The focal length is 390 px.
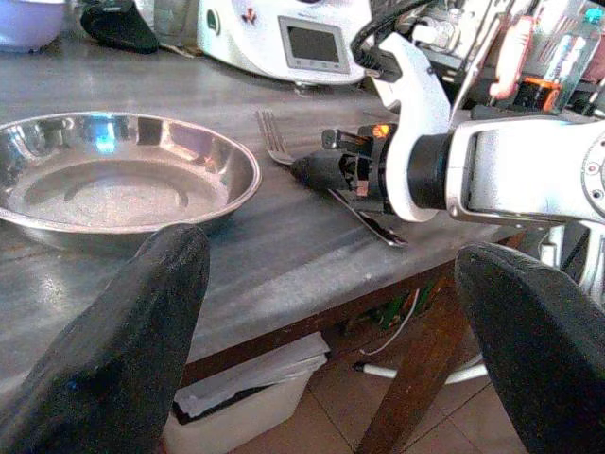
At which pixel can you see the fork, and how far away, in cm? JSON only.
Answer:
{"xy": [275, 142], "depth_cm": 37.8}

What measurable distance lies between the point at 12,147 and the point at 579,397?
27.6cm

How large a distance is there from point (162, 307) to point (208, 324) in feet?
0.367

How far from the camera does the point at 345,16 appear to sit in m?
0.654

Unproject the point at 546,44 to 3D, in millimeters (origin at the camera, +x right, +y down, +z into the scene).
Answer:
(540, -401, 841)

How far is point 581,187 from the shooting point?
17.1 centimetres

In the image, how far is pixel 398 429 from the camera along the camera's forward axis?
715 millimetres

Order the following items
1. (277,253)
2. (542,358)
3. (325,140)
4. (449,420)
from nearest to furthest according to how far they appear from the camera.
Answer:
1. (542,358)
2. (277,253)
3. (325,140)
4. (449,420)

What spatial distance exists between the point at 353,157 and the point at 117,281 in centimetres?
21.1

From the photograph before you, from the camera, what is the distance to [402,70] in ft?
0.766

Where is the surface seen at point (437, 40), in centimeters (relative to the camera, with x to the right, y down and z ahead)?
(27.7, -38.6, 79.1)

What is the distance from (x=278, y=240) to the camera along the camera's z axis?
0.238 metres

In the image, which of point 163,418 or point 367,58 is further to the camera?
point 367,58

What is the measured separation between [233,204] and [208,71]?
462mm

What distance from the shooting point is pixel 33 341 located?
0.488 feet

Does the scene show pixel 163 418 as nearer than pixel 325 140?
Yes

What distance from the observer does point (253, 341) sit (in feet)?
0.617

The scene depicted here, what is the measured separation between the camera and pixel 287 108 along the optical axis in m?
0.499
